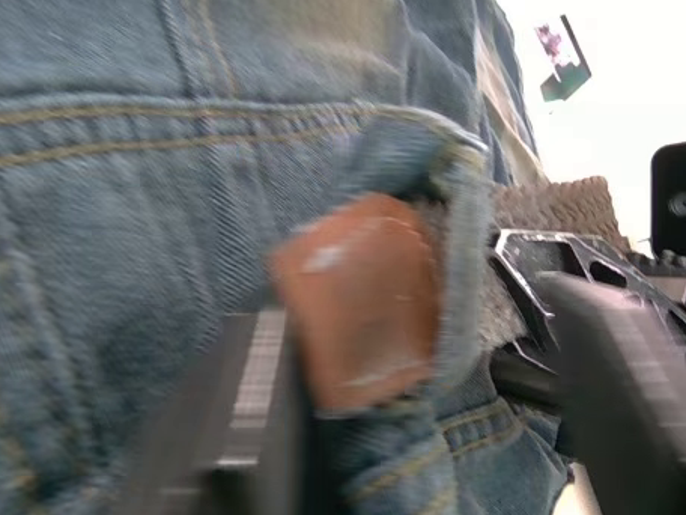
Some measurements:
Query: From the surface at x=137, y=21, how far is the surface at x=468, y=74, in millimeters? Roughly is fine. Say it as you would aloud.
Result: one hundred ninety millimetres
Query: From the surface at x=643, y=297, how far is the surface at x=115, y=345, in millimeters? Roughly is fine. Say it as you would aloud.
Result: one hundred fifteen millimetres
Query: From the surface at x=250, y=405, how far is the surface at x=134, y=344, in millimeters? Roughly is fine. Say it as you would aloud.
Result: thirty-two millimetres
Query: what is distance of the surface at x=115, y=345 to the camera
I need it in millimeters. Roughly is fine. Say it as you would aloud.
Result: eighty-seven millimetres
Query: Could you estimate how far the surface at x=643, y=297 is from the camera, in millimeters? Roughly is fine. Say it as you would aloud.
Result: one hundred thirty-six millimetres
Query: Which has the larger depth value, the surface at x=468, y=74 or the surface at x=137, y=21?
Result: the surface at x=468, y=74
